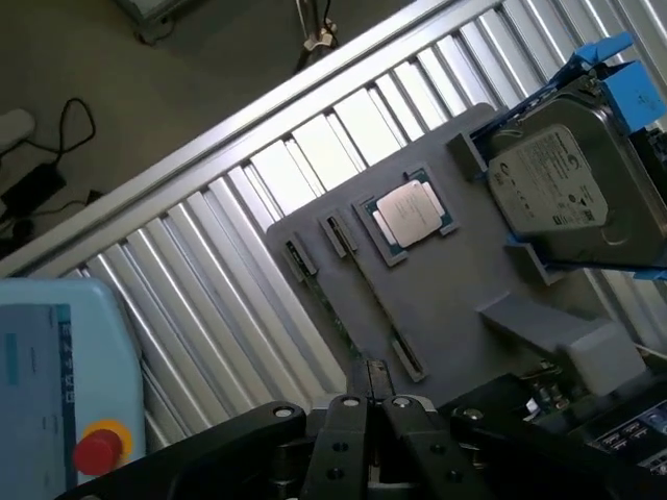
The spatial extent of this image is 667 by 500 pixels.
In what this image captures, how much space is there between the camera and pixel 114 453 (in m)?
0.291

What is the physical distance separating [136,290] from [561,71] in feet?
1.085

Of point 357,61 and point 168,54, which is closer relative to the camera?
point 357,61

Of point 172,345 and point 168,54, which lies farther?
point 168,54

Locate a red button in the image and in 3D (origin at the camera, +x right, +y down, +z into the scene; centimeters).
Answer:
(97, 451), at (-16.6, 13.9, 28.7)

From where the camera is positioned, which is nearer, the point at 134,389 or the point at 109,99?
the point at 134,389

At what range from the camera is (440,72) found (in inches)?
13.05

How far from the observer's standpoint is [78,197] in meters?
1.207

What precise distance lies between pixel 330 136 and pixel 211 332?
19.0 cm

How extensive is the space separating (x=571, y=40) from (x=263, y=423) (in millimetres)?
382

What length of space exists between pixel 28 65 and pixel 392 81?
1.350m

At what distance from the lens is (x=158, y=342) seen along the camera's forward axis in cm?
34.2

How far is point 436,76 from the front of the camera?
1.087 feet

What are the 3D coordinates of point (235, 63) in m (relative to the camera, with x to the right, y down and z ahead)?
(-0.280, -0.552, 1.171)

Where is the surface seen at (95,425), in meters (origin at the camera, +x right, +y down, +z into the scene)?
(-0.179, 0.129, 0.306)

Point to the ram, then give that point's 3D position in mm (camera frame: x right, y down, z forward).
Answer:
(376, 297), at (34, 33, 315)

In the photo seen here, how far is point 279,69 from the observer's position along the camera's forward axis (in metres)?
1.164

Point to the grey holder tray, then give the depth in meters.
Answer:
[469,271], 0.328 meters

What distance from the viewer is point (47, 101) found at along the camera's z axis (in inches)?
47.18

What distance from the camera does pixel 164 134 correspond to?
119.0cm
